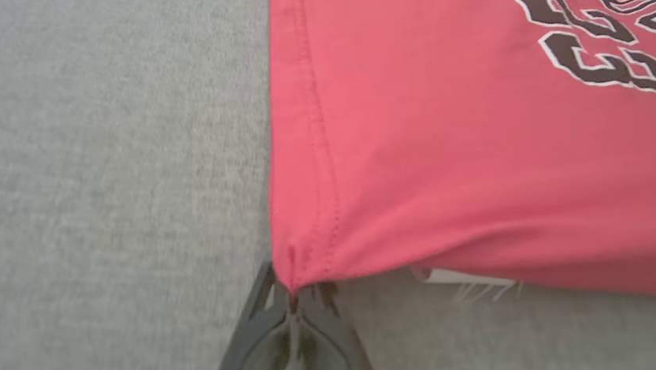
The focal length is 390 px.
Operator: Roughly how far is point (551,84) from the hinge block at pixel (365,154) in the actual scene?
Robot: I'd need a view that shows the hinge block, and this one doesn't.
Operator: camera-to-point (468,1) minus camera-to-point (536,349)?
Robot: Point (468,1) is farther by 11.6 centimeters.
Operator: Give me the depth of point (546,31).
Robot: Roughly 22.2 centimeters from the viewpoint.
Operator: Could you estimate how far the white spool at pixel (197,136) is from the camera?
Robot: I can't find the white spool in this picture.
